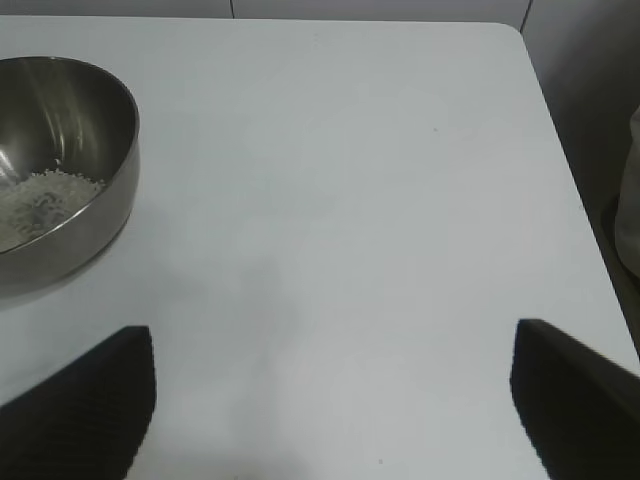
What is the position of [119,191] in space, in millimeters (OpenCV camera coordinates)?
(-143, -26, 362)

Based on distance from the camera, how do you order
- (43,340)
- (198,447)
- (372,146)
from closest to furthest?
(198,447) → (43,340) → (372,146)

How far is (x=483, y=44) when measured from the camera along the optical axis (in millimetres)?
634

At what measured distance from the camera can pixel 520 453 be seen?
316mm

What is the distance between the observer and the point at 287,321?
373 mm

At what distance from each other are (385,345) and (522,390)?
250mm

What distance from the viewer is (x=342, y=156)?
0.493m

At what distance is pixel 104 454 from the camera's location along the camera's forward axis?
0.098 metres

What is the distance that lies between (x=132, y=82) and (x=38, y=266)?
0.972 feet

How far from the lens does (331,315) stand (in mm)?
377

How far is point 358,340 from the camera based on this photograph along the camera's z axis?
36.5cm

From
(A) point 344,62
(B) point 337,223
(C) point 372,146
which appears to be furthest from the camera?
(A) point 344,62

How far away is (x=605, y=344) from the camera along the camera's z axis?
36.7 cm

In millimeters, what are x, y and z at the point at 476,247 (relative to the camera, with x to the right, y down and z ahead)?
(126, 15, 422)

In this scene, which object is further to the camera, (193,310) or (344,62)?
(344,62)

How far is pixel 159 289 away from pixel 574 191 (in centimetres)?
36.9

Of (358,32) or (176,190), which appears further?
(358,32)

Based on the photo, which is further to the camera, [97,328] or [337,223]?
[337,223]

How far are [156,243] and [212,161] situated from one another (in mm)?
105

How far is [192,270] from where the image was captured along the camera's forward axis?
0.402m

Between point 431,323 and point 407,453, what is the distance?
3.73 inches

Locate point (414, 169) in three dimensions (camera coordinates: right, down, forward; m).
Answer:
(0.086, -0.056, 0.484)

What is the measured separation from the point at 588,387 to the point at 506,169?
42.2 cm
